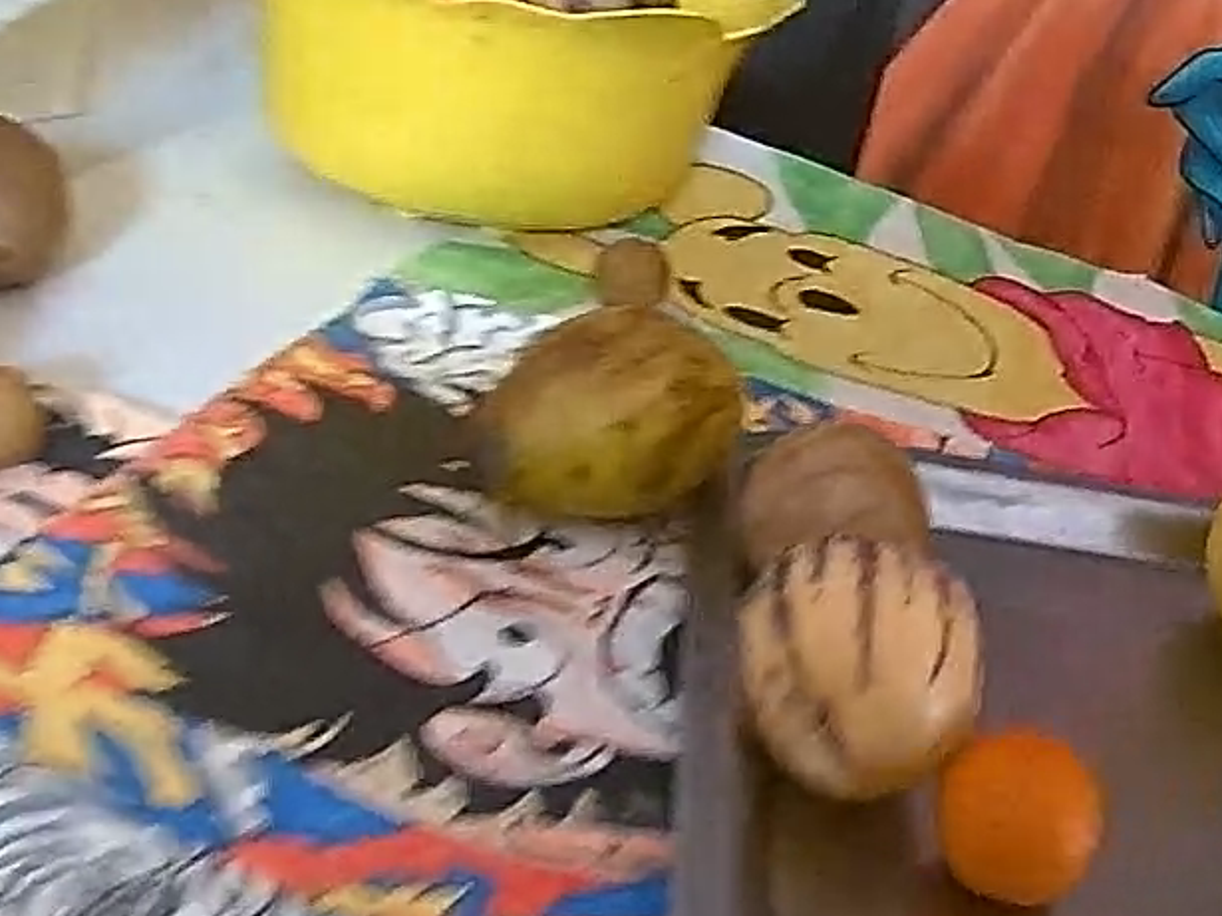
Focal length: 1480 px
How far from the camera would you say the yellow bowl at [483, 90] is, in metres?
0.461 m

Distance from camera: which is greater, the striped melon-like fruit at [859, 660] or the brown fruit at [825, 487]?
The brown fruit

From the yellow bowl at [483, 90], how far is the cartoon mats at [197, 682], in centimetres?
26.3 cm

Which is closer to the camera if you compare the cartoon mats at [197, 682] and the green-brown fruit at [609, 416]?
The cartoon mats

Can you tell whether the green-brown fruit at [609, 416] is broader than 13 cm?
No

